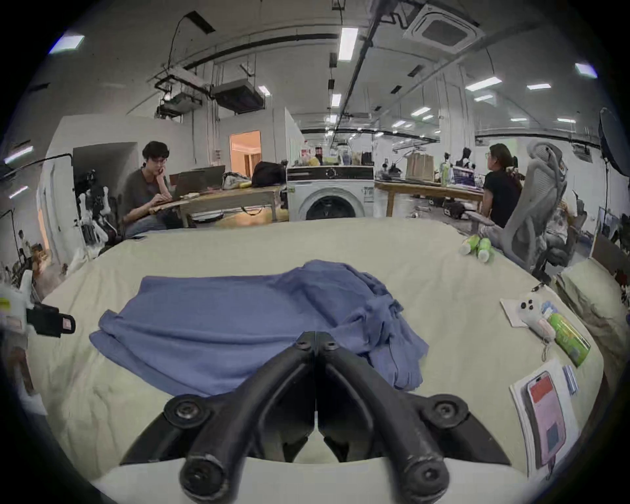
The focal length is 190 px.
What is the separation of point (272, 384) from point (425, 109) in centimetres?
839.7

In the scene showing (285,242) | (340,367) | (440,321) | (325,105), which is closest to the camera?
(340,367)

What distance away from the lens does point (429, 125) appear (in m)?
5.709

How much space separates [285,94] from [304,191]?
7296 millimetres

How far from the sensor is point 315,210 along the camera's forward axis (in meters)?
1.258

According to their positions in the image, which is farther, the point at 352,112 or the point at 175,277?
the point at 352,112

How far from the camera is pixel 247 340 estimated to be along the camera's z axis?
244 mm

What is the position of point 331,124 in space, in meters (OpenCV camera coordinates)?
(0.681, -5.221, 6.500)

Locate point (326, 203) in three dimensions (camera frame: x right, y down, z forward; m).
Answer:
(0.082, -0.328, 1.239)

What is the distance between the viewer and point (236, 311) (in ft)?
1.018

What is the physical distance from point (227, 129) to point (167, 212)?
18.556 ft

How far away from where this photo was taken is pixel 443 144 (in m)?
4.511

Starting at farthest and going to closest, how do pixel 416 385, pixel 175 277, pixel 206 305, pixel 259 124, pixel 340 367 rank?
1. pixel 259 124
2. pixel 175 277
3. pixel 206 305
4. pixel 416 385
5. pixel 340 367

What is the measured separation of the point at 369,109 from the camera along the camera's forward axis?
6.123 metres

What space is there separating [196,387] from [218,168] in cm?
159.0

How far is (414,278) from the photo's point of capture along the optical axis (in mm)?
392

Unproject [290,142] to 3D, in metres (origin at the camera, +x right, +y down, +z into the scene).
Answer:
(-0.848, -3.751, 5.678)

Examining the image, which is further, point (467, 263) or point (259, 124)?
point (259, 124)

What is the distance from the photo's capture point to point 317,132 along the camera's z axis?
260.23 inches

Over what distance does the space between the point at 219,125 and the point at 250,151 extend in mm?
1516

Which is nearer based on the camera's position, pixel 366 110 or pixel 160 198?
pixel 160 198

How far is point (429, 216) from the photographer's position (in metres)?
3.316

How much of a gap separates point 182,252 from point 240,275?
0.362 m
